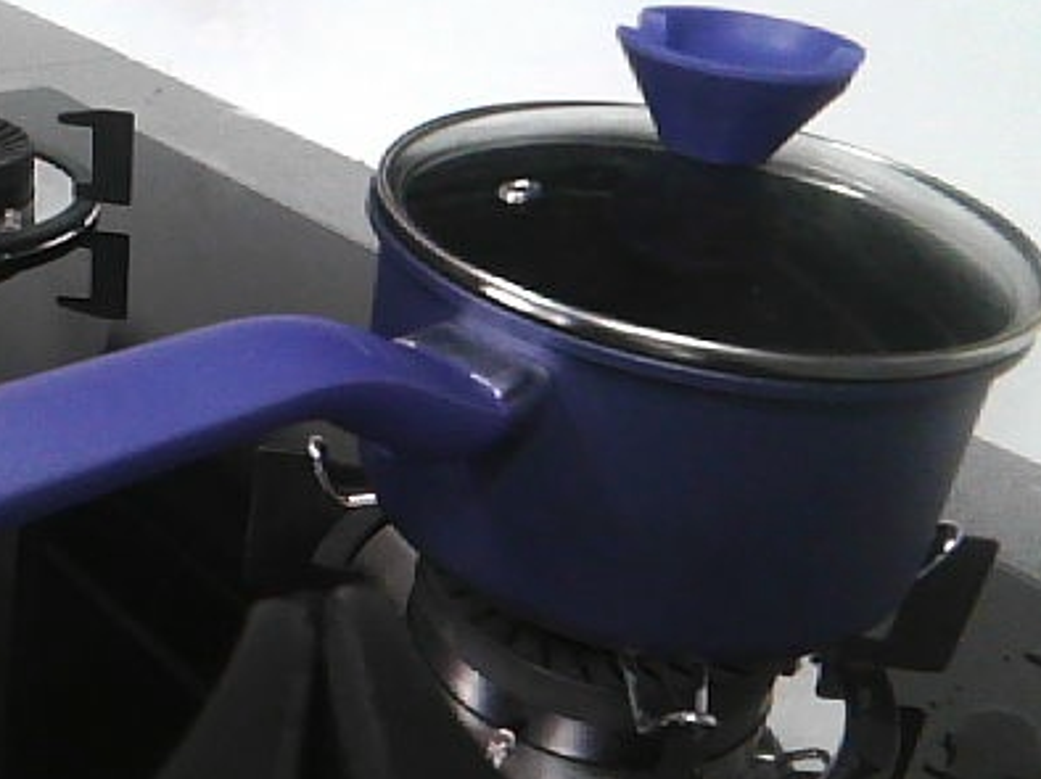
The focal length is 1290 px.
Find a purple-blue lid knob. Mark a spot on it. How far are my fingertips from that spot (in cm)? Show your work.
Where the fingertips would meet: pixel (340, 690), depth ≈ 11.7 cm
Purple-blue lid knob: pixel (730, 77), depth ≈ 29.4 cm
Ahead = object depth - fingertip depth = 29.4 - 11.7 = 17.7 cm
Right of the fingertips ≈ 8.9 cm
Down from the fingertips ≈ -9.1 cm
Straight-line distance = √(ahead² + right² + down²) = √(17.7² + 8.9² + (-9.1)²) = 21.8 cm
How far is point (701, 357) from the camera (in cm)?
26.3
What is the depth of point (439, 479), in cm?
30.3
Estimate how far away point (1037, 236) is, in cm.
52.6
